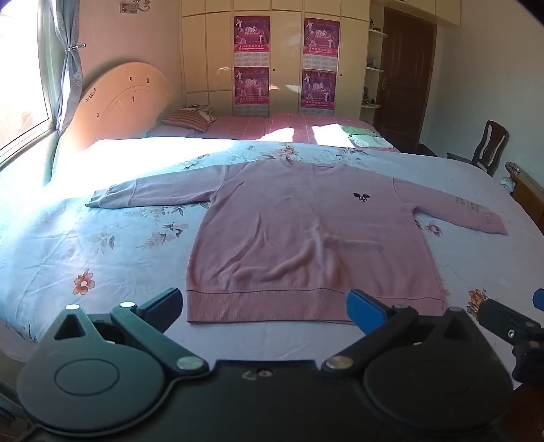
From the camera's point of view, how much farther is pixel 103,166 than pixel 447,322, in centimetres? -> 67.2
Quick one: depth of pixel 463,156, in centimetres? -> 235.2
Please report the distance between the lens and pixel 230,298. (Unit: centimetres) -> 39.1
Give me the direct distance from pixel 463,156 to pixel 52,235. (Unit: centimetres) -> 366.7
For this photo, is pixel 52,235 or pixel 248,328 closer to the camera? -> pixel 248,328
